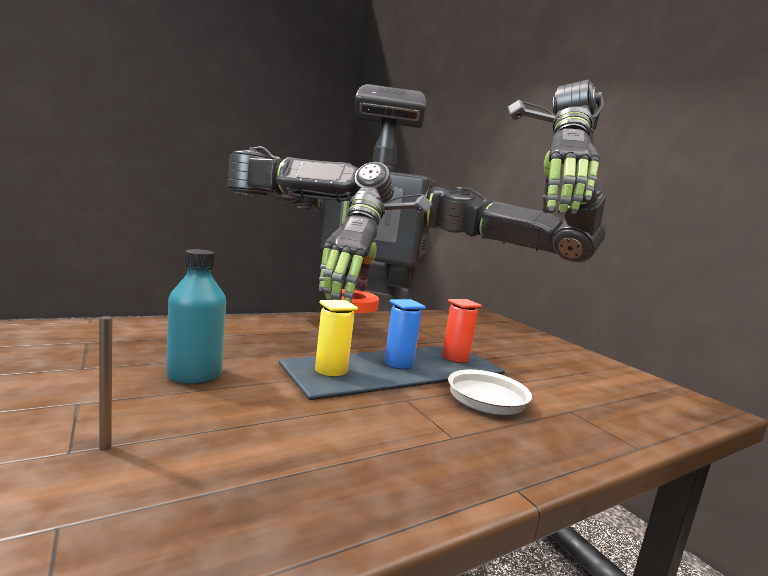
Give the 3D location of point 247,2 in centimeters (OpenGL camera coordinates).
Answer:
(-94.3, 197.2, -302.0)

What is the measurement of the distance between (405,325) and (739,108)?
1460 millimetres

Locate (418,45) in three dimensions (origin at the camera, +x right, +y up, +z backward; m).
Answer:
(0.227, 1.596, -2.878)

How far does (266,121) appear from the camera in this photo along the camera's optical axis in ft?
10.720

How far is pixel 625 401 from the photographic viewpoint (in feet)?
2.308

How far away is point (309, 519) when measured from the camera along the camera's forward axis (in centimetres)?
36.2

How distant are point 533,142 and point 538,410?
1.763 m

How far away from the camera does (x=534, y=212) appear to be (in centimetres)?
102.3

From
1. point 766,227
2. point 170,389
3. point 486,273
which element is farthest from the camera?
point 486,273

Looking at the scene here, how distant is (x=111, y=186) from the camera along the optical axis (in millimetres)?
2872

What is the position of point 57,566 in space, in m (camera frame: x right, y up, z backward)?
(-0.218, -0.186, -0.291)

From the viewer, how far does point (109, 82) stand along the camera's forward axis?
8.984 feet

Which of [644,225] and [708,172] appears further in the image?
[644,225]

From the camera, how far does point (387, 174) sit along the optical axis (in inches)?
31.67

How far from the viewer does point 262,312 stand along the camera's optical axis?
3.605m

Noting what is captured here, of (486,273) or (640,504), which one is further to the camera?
(486,273)

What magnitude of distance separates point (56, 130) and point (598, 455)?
10.875 ft

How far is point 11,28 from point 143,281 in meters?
1.600

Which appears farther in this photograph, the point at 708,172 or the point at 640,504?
the point at 640,504

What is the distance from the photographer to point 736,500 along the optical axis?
1.395 m

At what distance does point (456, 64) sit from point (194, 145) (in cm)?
184.8

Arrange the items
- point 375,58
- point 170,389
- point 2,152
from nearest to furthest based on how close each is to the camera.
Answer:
1. point 170,389
2. point 2,152
3. point 375,58
